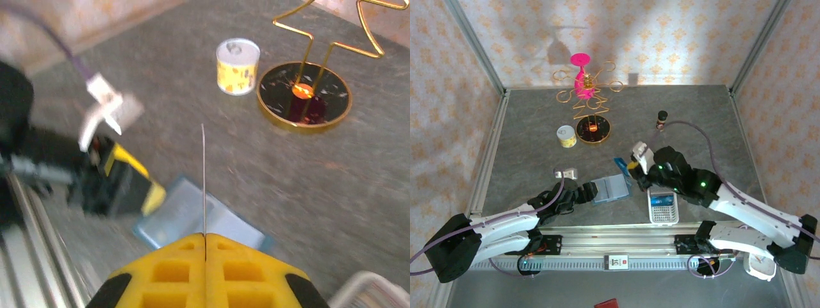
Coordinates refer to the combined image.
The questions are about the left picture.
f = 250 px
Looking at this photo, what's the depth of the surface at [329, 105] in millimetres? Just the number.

406

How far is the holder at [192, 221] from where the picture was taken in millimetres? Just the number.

325

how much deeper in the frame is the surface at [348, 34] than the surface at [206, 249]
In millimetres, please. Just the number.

455

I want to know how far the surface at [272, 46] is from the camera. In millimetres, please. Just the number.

525

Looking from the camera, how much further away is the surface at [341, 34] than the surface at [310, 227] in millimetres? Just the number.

212

